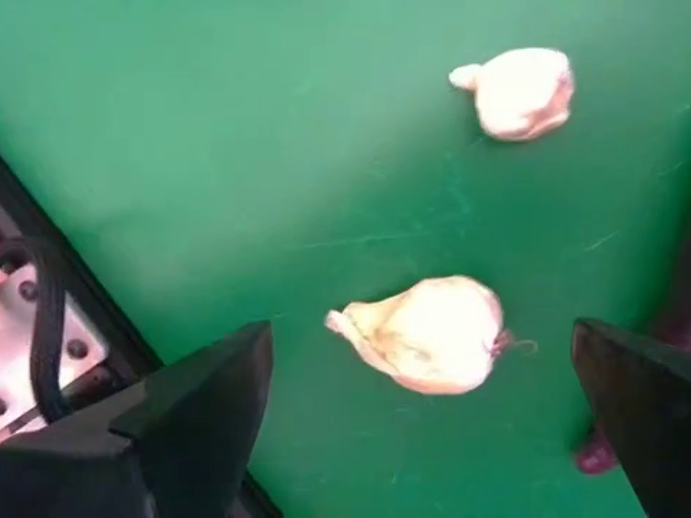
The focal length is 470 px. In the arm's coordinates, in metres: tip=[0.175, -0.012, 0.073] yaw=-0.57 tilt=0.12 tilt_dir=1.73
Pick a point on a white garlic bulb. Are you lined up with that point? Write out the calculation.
White garlic bulb: pixel (431, 334)
Going straight down, the gripper lands at: (419, 275)
Offset right in the picture ≈ 0.004 m
Offset up in the picture ≈ -0.017 m
Picture right, in the arm's axes = (cos(yaw), sin(yaw)) = (cos(-0.57), sin(-0.57)) = (0.842, -0.540)
Picture up, in the arm's axes = (-sin(yaw), cos(yaw)) = (0.540, 0.842)
Move = offset right * picture right + offset up * picture up = 0.004 * (0.842, -0.540) + (-0.017) * (0.540, 0.842) = (-0.006, -0.016) m
Goal = tip + move = (0.175, -0.012) + (-0.006, -0.016) = (0.169, -0.028) m
Length of the move = sqrt((-0.006)^2 + (-0.016)^2) = 0.017 m
Lined up (within 0.02 m)? 0.017 < 0.02, so yes
